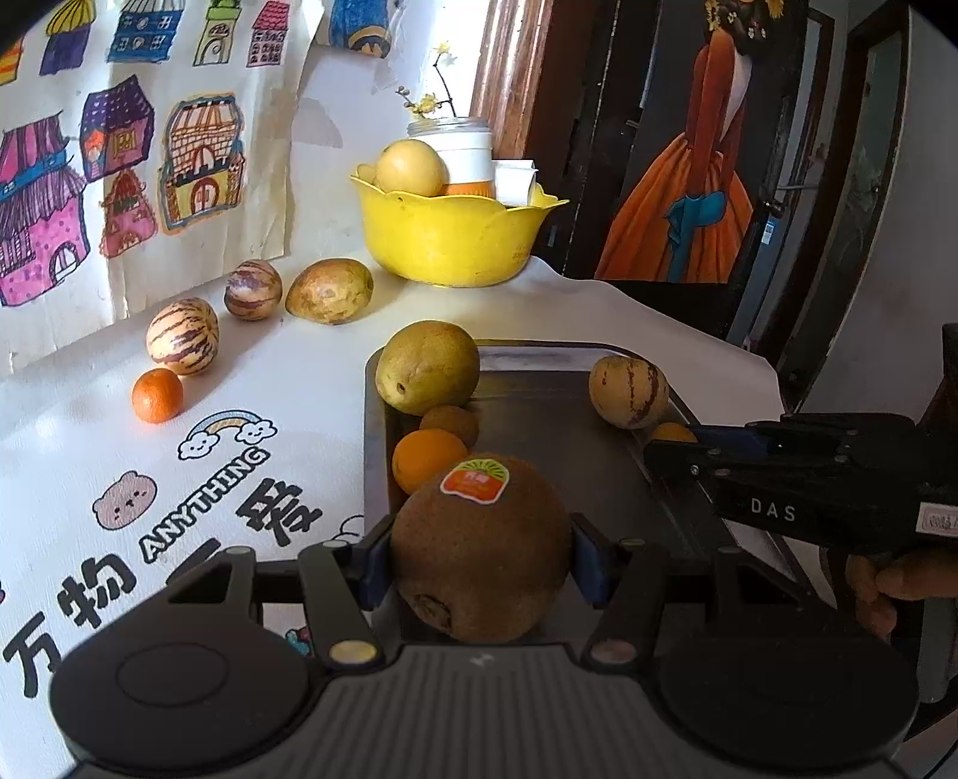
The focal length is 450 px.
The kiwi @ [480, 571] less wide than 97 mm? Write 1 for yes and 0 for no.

1

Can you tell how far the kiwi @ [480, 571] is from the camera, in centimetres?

The camera is 10.9 cm from the kiwi @ [480, 571].

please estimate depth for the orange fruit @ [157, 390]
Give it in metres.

Estimated at 0.201 m.

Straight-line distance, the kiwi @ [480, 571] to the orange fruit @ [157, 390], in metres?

Around 0.211 m.

